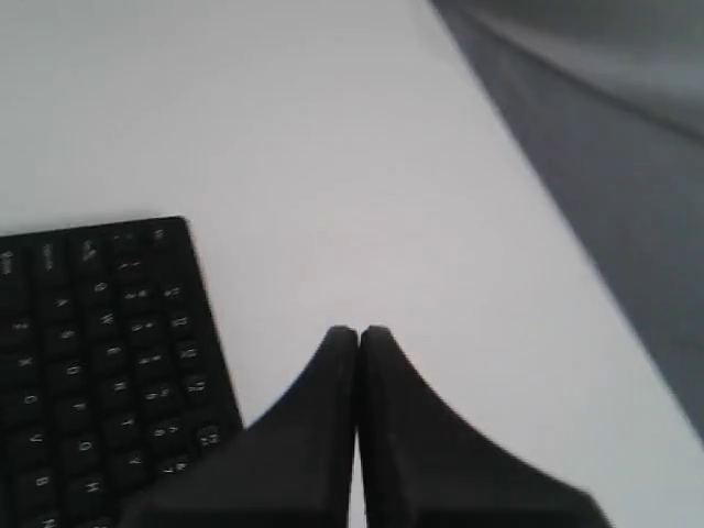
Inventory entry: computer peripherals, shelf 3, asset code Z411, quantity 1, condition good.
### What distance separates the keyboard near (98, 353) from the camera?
Approximately 11.1 inches

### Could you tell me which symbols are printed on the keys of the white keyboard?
The keyboard is black, not white.

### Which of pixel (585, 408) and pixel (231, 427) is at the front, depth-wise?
Pixel (231, 427)

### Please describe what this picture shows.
A black keyboard lies partly in view on a white surface at the left, with the dark jaws of a gripper at the bottom and a blurred grey area at the right.

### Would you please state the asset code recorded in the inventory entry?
The recorded asset code is Z411.

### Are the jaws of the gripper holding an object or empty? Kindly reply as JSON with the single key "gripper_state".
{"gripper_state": "empty"}

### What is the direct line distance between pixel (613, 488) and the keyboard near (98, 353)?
Approximately 13.9 inches

